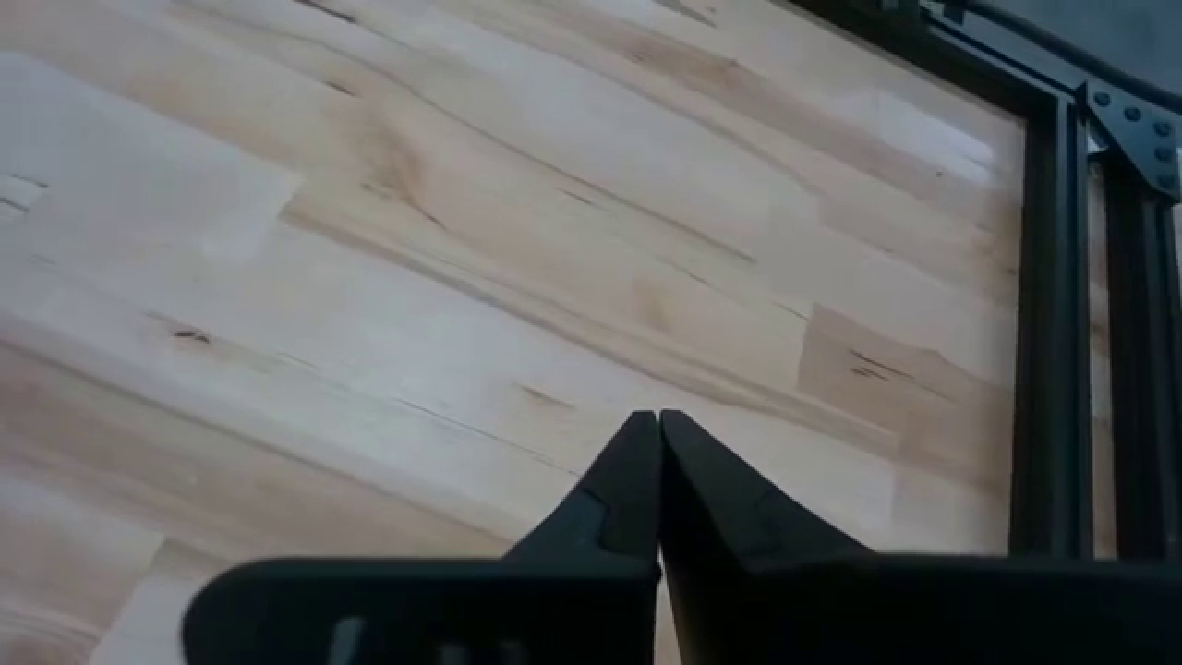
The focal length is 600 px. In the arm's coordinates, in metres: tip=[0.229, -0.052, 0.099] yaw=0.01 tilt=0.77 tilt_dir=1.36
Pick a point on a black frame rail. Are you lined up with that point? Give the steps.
Black frame rail: at (1035, 316)
Going straight down, the gripper lands at: (559, 504)
Gap right in the picture ≈ 0.231 m
Gap up in the picture ≈ 0.095 m
Picture right, in the arm's axes = (cos(yaw), sin(yaw)) = (cos(0.01), sin(0.01)) = (1.000, 0.010)
Picture up, in the arm's axes = (-sin(yaw), cos(yaw)) = (-0.010, 1.000)
Move = gap right × picture right + gap up × picture up = 0.231 × (1.000, 0.010) + 0.095 × (-0.010, 1.000) = (0.230, 0.097) m
Target = tip + move = (0.229, -0.052) + (0.230, 0.097) = (0.459, 0.045) m
Length of the move = √(0.230² + 0.097²) = 0.250 m
Lined up (within 0.02 m)? 0.250 ≥ 0.02, so no
